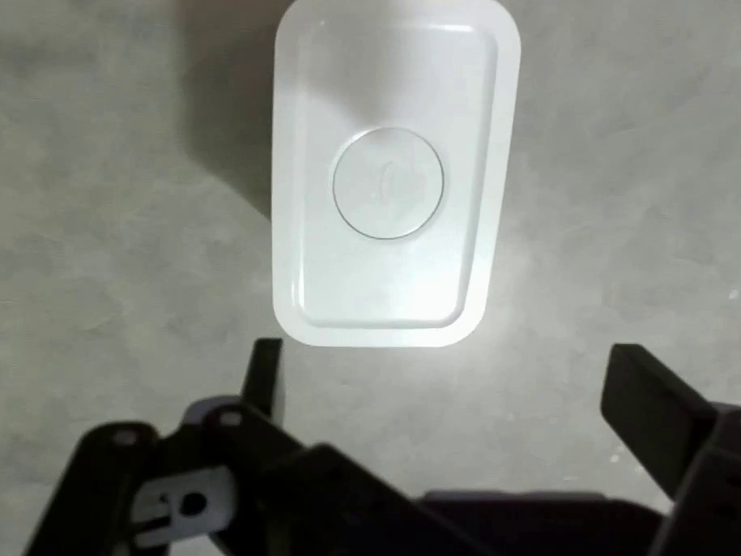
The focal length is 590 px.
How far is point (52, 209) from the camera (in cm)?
42.1
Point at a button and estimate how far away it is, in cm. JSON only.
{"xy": [388, 184], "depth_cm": 27.1}
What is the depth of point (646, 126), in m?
0.435
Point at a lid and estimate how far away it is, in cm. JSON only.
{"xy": [378, 284], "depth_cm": 28.4}
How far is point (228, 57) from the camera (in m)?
0.396
